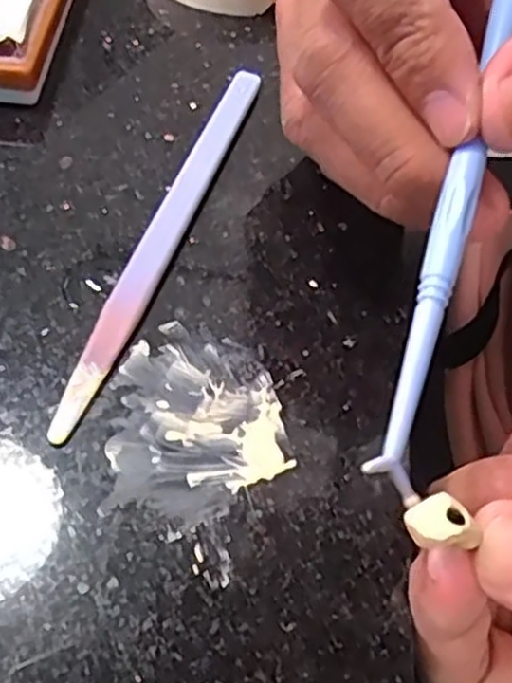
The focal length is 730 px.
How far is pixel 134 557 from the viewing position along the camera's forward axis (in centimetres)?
14.9

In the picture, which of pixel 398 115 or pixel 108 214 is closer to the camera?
pixel 398 115

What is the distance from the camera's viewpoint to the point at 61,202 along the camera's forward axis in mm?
201

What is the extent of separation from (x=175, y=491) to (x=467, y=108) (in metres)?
0.10

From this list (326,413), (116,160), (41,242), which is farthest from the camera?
(116,160)

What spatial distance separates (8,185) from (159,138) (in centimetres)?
4.8

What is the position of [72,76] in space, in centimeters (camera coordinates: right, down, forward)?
(-6.0, -8.7, 23.3)

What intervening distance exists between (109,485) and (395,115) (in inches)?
3.81

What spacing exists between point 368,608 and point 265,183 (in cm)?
12.1

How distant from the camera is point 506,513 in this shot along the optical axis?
136 mm

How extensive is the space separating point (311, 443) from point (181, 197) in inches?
3.14

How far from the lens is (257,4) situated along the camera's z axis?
26.2 cm

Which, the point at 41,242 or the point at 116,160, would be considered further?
the point at 116,160

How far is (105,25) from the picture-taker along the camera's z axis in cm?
25.3

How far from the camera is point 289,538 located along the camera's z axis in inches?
6.09

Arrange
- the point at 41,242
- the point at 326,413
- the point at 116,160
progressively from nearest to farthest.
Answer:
the point at 326,413 → the point at 41,242 → the point at 116,160

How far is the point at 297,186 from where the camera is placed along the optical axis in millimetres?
216

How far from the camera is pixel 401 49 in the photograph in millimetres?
138

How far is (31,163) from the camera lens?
209 mm

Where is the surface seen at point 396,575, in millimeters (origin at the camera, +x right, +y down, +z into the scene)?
(28, 47, 153)

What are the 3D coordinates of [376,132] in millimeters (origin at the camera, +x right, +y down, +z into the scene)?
(24, -43, 147)

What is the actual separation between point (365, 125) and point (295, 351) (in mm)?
59
